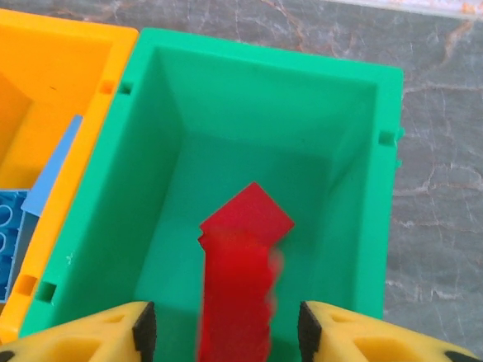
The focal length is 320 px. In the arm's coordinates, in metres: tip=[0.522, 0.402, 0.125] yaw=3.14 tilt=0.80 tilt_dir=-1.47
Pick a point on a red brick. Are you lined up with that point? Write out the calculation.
Red brick: pixel (238, 297)
Spot straight below the gripper: (239, 313)
Error right in the picture ≈ -0.001 m
Error up in the picture ≈ 0.007 m
Picture right, in the arm's axes = (cos(yaw), sin(yaw)) = (cos(3.14), sin(3.14)) = (-1.000, 0.002)
Picture up, in the arm's axes = (-sin(yaw), cos(yaw)) = (-0.002, -1.000)
Move = error right * picture right + error up * picture up = -0.001 * (-1.000, 0.002) + 0.007 * (-0.002, -1.000) = (0.001, -0.007) m
New position = tip + move = (0.522, 0.402) + (0.001, -0.007) = (0.523, 0.395) m
Length of the move = sqrt(0.001^2 + (-0.007)^2) = 0.007 m
Lined up (within 0.02 m)? 0.007 < 0.02, so yes
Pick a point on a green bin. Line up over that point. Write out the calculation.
Green bin: pixel (264, 62)
Spot straight below the gripper: (239, 313)
Error right in the picture ≈ 0.015 m
Error up in the picture ≈ 0.105 m
Picture right, in the arm's axes = (cos(yaw), sin(yaw)) = (cos(3.14), sin(3.14)) = (-1.000, 0.002)
Picture up, in the arm's axes = (-sin(yaw), cos(yaw)) = (-0.002, -1.000)
Move = error right * picture right + error up * picture up = 0.015 * (-1.000, 0.002) + 0.105 * (-0.002, -1.000) = (-0.015, -0.105) m
New position = tip + move = (0.522, 0.402) + (-0.015, -0.105) = (0.507, 0.297) m
Length of the move = sqrt((-0.015)^2 + (-0.105)^2) = 0.106 m
Lined up already (within 0.02 m)? 0.106 >= 0.02, so no
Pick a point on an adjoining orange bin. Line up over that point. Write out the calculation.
Adjoining orange bin: pixel (66, 91)
Spot straight below the gripper: (239, 313)
Error right in the picture ≈ -0.111 m
Error up in the picture ≈ 0.135 m
Picture right, in the arm's axes = (cos(yaw), sin(yaw)) = (cos(3.14), sin(3.14)) = (-1.000, 0.002)
Picture up, in the arm's axes = (-sin(yaw), cos(yaw)) = (-0.002, -1.000)
Move = error right * picture right + error up * picture up = -0.111 * (-1.000, 0.002) + 0.135 * (-0.002, -1.000) = (0.111, -0.135) m
New position = tip + move = (0.522, 0.402) + (0.111, -0.135) = (0.633, 0.267) m
Length of the move = sqrt(0.111^2 + (-0.135)^2) = 0.175 m
Lined up already (within 0.02 m)? 0.175 >= 0.02, so no
